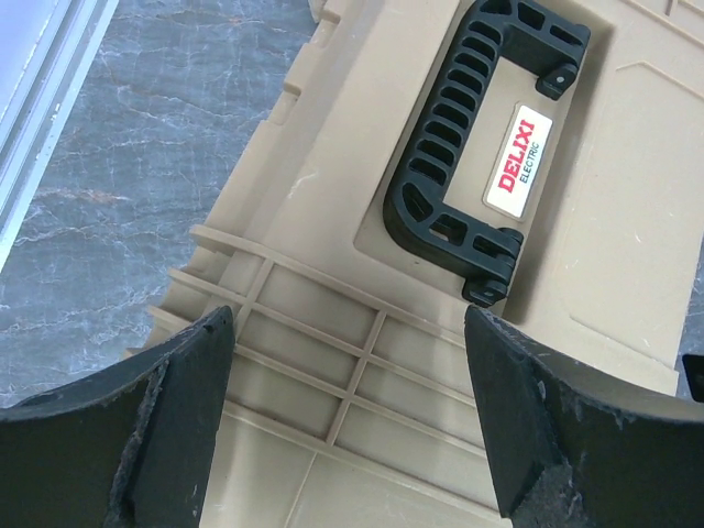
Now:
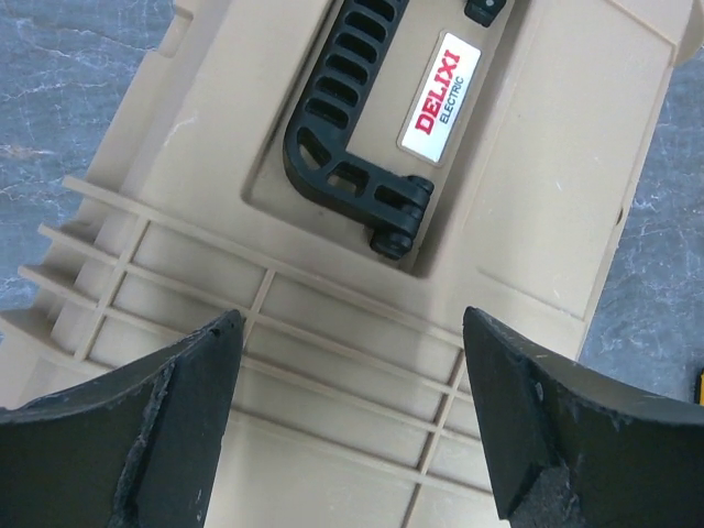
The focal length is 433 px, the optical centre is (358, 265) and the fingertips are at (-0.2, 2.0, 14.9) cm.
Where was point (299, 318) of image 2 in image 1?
[406, 358]
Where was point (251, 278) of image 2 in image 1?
[363, 320]
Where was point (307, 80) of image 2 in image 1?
[406, 144]
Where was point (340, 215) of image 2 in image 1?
[433, 264]
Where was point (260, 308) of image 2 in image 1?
[372, 349]
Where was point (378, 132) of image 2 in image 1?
[467, 190]
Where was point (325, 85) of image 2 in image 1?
[424, 147]
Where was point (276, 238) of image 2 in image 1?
[385, 282]
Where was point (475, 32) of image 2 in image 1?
[546, 104]
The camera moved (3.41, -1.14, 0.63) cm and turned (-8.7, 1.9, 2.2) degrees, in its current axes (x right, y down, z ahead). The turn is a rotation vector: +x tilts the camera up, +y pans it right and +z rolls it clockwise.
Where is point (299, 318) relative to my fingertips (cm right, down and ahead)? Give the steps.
Match in image 1: (406, 358)
Lens distortion: small
Without the rotation = (406, 358) rotated by (8.7, -1.9, -2.2) degrees = (393, 289)
Shift in x = 393 − 299 = 94 px
Pixels from centre = 393 − 358 = 35 px
Depth = (focal length × move right − pixels from centre × move ahead) ÷ shift = (433 × 3.41 − 35 × 0.63) ÷ 94 = (1476.53 − 22.05) ÷ 94 = 1454.48 ÷ 94 = 15.5 cm
Right of the camera = (x − centre x) × depth ÷ focal length = (299 − 358) × 15.5 ÷ 433 = -2.1 cm
Down from the camera = (y − centre y) × depth ÷ focal length = (318 − 265) × 15.5 ÷ 433 = 1.9 cm
From the fingertips = (right, down, depth) − fingertips = (-2.1, 1.9, 15.5) − (-0.2, 2.0, 14.9) = (-1.9, -0.1, 0.6) cm
Between the fingers? yes
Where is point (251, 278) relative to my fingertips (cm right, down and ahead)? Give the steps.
Match in image 1: (363, 320)
Lens distortion: small
Without the rotation = (363, 320) rotated by (8.7, -1.9, -2.2) degrees = (349, 254)
Shift in x = 349 − 251 = 98 px
Pixels from centre = 349 − 358 = -9 px
Depth = (focal length × move right − pixels from centre × move ahead) ÷ shift = (433 × 3.41 − (-9) × 0.63) ÷ 98 = (1476.53 − (-5.67)) ÷ 98 = 1482.2 ÷ 98 = 15.1 cm
Right of the camera = (x − centre x) × depth ÷ focal length = (251 − 358) × 15.1 ÷ 433 = -3.7 cm
Down from the camera = (y − centre y) × depth ÷ focal length = (278 − 265) × 15.1 ÷ 433 = 0.5 cm
From the fingertips = (right, down, depth) − fingertips = (-3.7, 0.5, 15.1) − (-0.2, 2.0, 14.9) = (-3.5, -1.5, 0.2) cm
Between the fingers? maybe
